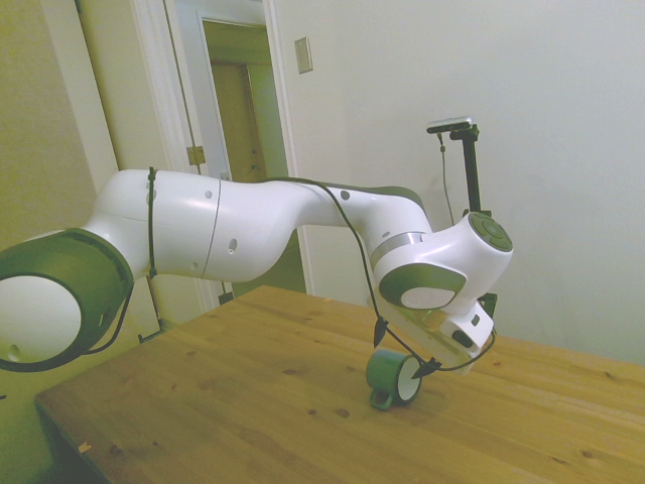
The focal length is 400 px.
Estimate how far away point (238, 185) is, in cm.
40.7
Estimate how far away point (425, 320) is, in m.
0.58
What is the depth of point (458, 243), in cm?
48.1
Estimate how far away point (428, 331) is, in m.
0.63
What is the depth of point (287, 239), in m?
0.43
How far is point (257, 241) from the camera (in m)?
0.39
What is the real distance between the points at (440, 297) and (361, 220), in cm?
14.9
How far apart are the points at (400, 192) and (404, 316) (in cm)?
21.1
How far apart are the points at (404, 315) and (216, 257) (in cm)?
36.8
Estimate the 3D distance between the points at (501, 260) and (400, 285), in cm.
13.1
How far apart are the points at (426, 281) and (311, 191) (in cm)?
17.9
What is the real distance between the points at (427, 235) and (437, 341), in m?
0.21
